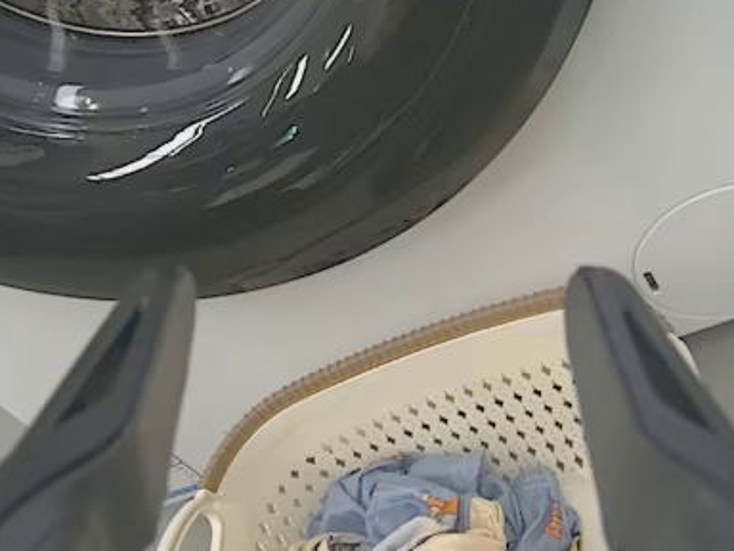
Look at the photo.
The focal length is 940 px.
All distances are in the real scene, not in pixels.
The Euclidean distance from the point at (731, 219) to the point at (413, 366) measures 18 centimeters.
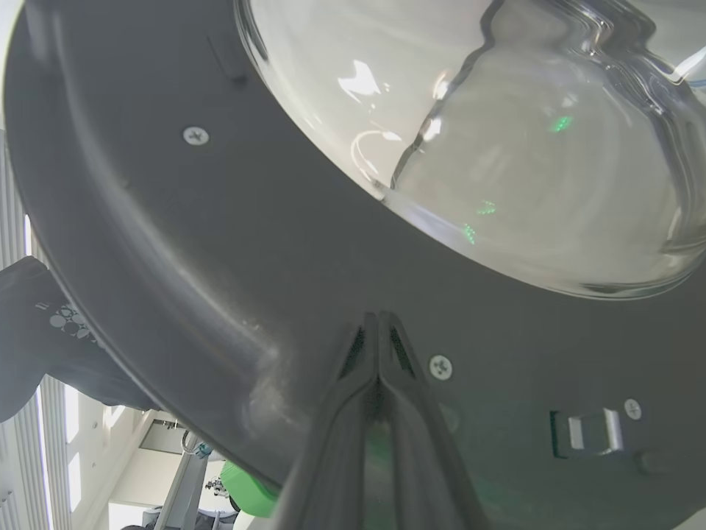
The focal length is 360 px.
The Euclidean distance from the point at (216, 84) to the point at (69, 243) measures 7 centimeters.
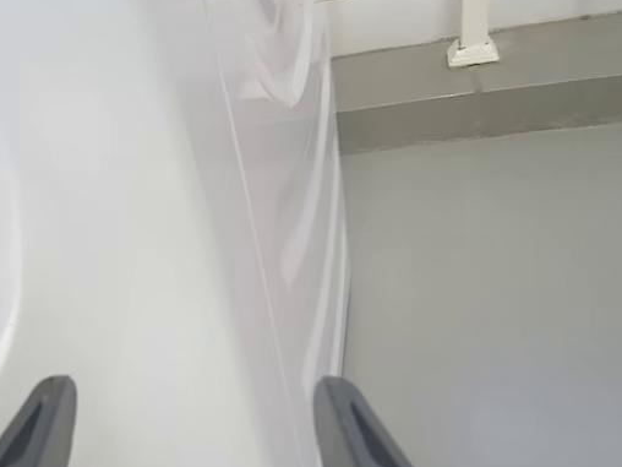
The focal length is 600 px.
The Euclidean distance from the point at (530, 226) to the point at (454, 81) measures 25 centimeters.
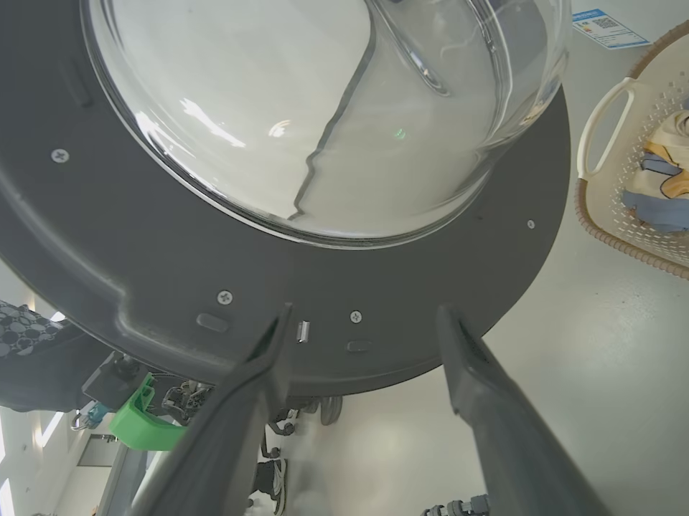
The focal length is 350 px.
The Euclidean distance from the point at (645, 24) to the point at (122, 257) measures 61 centimeters.
